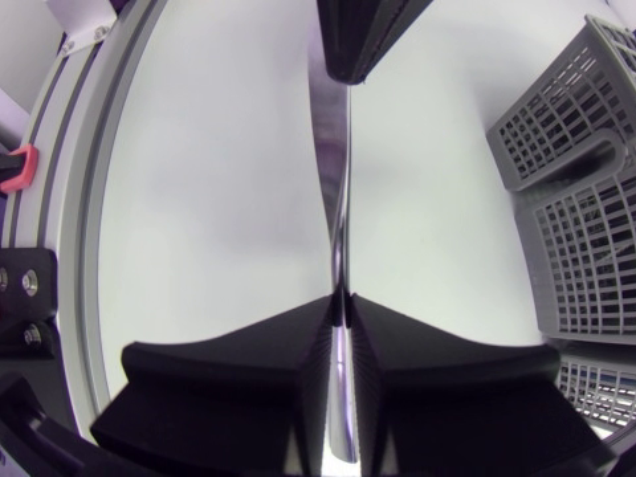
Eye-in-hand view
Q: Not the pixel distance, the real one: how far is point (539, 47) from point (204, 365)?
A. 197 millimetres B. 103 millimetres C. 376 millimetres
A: C
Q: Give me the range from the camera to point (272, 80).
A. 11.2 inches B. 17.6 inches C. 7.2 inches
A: C
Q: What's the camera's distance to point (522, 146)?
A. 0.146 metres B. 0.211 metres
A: A
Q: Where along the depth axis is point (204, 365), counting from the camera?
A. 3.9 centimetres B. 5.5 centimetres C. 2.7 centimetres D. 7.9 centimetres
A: A
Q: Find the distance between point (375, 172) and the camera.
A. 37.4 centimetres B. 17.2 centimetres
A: B
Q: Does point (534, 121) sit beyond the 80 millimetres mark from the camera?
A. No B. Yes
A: B
